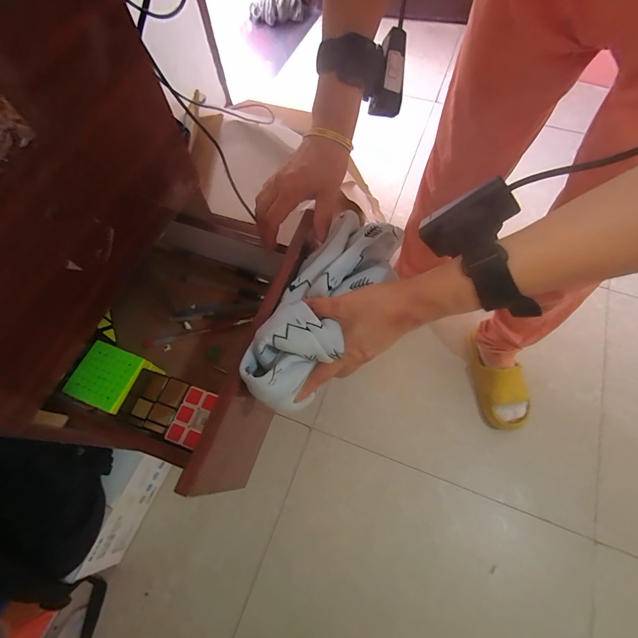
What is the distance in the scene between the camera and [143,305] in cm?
46.7

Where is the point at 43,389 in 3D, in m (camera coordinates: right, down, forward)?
(-0.214, 0.054, 0.269)

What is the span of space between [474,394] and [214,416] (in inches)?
27.31

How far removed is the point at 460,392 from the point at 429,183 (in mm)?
480

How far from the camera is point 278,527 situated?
2.356 ft

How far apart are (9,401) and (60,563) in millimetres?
456

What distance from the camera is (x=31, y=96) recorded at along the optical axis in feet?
0.647

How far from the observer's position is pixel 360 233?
0.325 m

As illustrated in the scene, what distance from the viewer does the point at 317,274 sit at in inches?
12.58

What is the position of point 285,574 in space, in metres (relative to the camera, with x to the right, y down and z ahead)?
(-0.067, 0.511, 0.696)

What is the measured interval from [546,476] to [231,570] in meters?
0.675

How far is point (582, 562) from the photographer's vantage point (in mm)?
690

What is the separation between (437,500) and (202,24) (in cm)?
132.8

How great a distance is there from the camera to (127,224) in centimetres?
29.6

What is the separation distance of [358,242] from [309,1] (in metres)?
1.885

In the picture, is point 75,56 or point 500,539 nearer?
point 75,56

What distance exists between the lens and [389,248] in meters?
0.348

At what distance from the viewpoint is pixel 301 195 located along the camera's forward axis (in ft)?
1.127

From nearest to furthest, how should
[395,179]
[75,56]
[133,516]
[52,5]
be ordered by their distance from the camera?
[52,5] < [75,56] < [133,516] < [395,179]

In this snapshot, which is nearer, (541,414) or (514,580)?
(514,580)

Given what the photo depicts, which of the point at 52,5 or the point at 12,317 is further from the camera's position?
the point at 12,317

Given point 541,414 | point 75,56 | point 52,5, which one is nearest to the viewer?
point 52,5

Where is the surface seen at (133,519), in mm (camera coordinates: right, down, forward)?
(-364, 393, 681)
